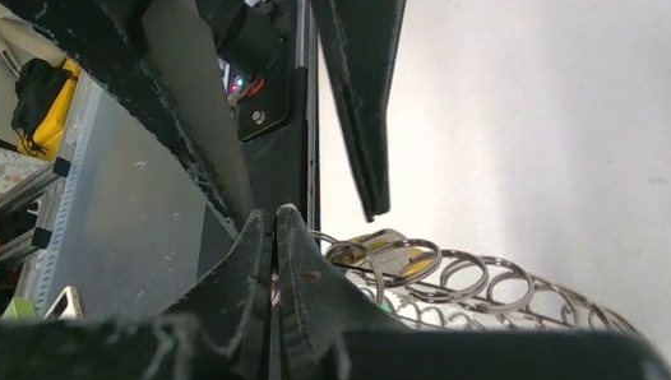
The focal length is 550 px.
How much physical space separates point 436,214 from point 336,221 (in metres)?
0.09

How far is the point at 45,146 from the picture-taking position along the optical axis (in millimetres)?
2310

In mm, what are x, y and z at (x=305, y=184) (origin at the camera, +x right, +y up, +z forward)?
(-27, 5, 481)

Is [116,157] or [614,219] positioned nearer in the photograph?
[614,219]

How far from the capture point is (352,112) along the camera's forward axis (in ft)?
0.43

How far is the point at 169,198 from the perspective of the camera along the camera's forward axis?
61.4 cm

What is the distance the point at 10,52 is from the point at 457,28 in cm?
269.1

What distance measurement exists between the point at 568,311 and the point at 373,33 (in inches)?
9.51

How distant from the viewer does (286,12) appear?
0.60 m

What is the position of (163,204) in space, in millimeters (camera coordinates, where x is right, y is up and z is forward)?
(-198, -17, 617)

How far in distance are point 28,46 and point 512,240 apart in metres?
2.76

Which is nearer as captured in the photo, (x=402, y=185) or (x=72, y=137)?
(x=402, y=185)

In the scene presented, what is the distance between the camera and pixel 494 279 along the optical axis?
32.1 centimetres

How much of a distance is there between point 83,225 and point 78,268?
0.225 ft

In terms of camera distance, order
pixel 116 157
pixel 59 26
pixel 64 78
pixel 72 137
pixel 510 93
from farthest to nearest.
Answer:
pixel 64 78, pixel 72 137, pixel 116 157, pixel 510 93, pixel 59 26

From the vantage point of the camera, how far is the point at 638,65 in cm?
33.3

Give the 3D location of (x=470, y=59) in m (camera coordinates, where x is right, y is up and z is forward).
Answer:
(0.098, 0.097, 0.413)

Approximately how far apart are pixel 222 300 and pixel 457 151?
32.4cm

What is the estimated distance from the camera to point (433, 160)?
40.0cm

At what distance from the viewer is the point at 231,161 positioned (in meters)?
0.16

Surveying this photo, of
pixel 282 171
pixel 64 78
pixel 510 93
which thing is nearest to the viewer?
pixel 510 93

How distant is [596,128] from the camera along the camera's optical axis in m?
0.33

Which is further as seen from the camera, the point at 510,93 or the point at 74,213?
the point at 74,213
